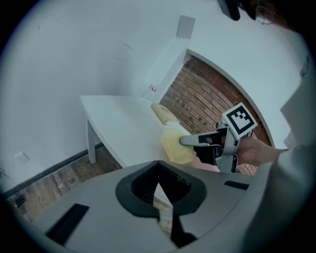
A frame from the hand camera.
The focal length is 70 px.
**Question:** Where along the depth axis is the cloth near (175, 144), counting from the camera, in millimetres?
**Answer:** approx. 221 millimetres

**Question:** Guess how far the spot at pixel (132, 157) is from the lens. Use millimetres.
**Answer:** approx. 212 millimetres

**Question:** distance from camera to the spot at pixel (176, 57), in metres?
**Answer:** approx. 0.541 metres

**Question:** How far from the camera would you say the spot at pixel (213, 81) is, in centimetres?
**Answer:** approx. 62.3 centimetres

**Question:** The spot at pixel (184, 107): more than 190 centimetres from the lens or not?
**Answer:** no

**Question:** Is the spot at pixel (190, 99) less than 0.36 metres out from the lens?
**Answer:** no

